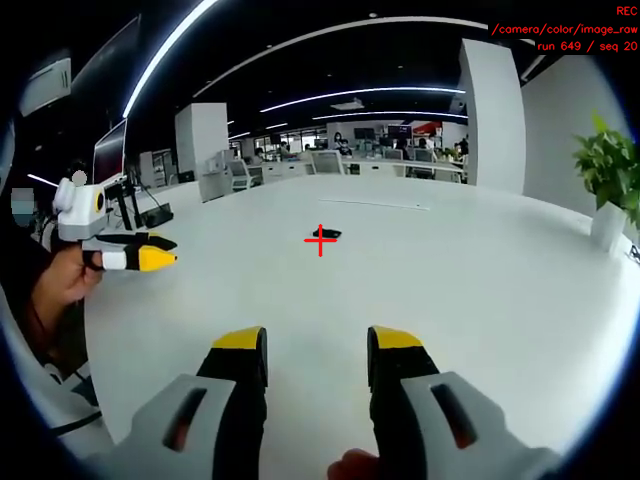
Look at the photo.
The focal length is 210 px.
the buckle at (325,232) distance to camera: 331 mm
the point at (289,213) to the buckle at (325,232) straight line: 158 mm
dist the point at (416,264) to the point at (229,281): 222 mm
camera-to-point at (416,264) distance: 234 mm
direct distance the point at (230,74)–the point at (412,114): 4510 mm
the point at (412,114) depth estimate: 4527 mm
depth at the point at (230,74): 2891 mm
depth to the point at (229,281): 228 mm
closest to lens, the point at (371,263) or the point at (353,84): The point at (371,263)
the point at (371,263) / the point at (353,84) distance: 4904 mm
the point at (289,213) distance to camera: 462 mm
